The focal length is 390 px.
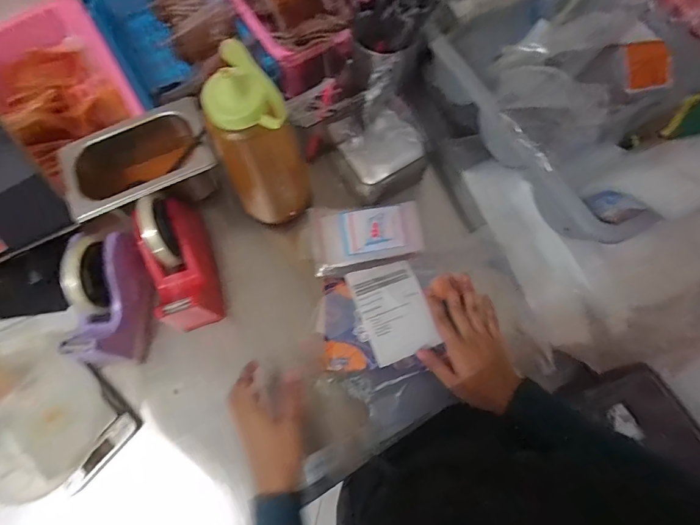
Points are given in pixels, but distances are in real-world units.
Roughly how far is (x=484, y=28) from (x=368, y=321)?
487mm

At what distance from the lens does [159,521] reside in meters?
0.58

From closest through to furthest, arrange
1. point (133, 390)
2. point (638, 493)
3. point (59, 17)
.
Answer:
point (638, 493) < point (133, 390) < point (59, 17)

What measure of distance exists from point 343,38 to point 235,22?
175mm

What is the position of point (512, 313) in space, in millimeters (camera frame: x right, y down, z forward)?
(204, 64, 490)

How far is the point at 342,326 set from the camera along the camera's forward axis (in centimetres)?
45.9

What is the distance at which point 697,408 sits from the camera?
0.90 metres

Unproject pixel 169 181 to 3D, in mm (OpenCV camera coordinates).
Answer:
(-223, -101, 486)

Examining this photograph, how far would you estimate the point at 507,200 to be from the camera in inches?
20.95

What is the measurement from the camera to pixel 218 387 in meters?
0.58

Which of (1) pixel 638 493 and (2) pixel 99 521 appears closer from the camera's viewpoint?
(1) pixel 638 493

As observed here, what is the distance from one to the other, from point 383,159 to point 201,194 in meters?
0.26

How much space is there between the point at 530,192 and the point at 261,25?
17.86 inches

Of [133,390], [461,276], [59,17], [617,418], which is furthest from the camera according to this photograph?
[617,418]

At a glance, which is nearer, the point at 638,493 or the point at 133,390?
the point at 638,493

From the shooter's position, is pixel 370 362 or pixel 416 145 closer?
pixel 370 362

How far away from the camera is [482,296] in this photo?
457 mm

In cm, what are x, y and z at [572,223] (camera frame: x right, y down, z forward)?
(25.0, -4.4, 44.1)

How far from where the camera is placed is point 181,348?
1.848 ft

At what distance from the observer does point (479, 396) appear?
0.41 metres

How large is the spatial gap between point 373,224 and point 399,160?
9.0 cm

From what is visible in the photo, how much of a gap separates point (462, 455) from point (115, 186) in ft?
1.79

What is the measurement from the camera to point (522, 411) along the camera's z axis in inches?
15.72
